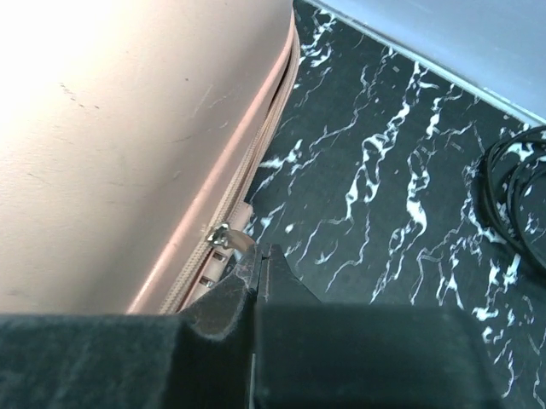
Camera distance of pixel x=526, y=222? Answer in a sentence.
The distance from the camera to pixel x=526, y=222 is 13.8 inches.

Report the depth value at pixel x=248, y=119. Answer in a sentence.
In camera coordinates, pixel x=248, y=119 has a depth of 6.2 inches.

Does pixel x=369, y=312 sit beyond the 0.7 inches mark from the camera? (Y/N)
Y.

How much distance separates the camera from pixel x=413, y=136? Answer in a sentence.
The distance between the lens and pixel x=413, y=136 is 14.8 inches.

At what distance from the camera does pixel x=242, y=302 appear? Answer in a sentence.
The range from the camera to pixel x=242, y=302 is 3.4 inches.

Tell me the distance from the camera to pixel x=440, y=302. Answer in a sentence.
Looking through the camera, pixel x=440, y=302 is about 12.2 inches away.

Find the real distance, not the image one, between pixel x=440, y=302 and pixel x=242, y=302. Answer in a sentence.
Measured in 3D, the distance from pixel x=440, y=302 to pixel x=242, y=302 is 10.9 inches.

Say the depth of pixel x=468, y=32. Answer in a sentence.
The depth at pixel x=468, y=32 is 15.7 inches.

